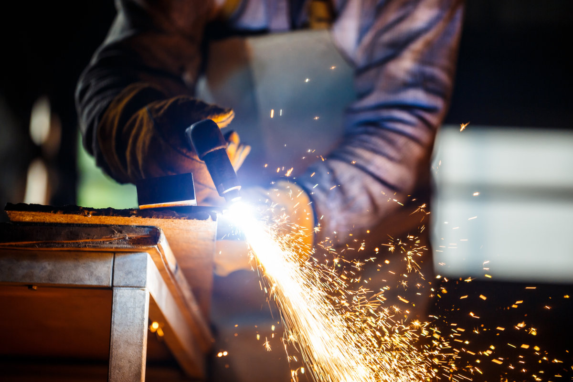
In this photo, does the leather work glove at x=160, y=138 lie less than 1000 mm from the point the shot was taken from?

yes

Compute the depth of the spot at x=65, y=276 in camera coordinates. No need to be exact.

It's about 364 mm away.

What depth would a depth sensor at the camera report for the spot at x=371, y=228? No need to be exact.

Depth: 691 mm.

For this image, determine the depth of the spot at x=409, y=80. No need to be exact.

The depth is 684 mm.

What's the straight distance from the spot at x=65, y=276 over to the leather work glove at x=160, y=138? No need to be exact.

230 mm or so.

